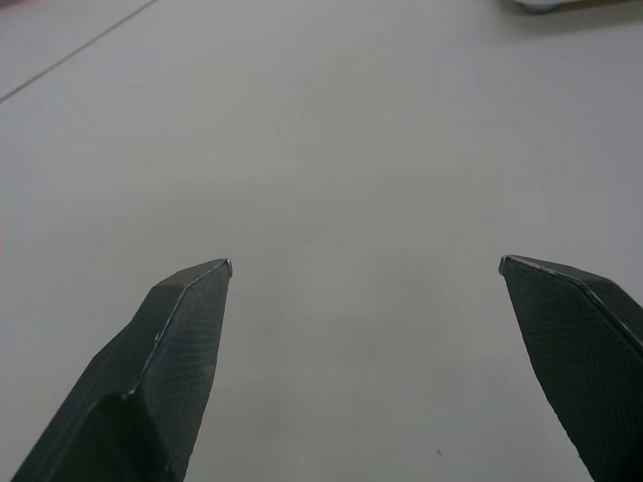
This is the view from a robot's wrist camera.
- What is the distance between the camera and pixel <216, 307>?
[1] 8.8cm [2] 1.9cm [3] 4.1cm
- 1
- What is the distance between the camera and pixel <123, 21>?
[1] 29.6cm [2] 63.3cm
- 1
- What is the distance between the camera and pixel <197, 354>?
[1] 15.8cm [2] 72.0cm [3] 7.4cm [4] 33.7cm
- 3
- What is the distance between the camera and pixel <177, 453>?
[1] 3.2cm [2] 6.4cm [3] 12.7cm
- 2
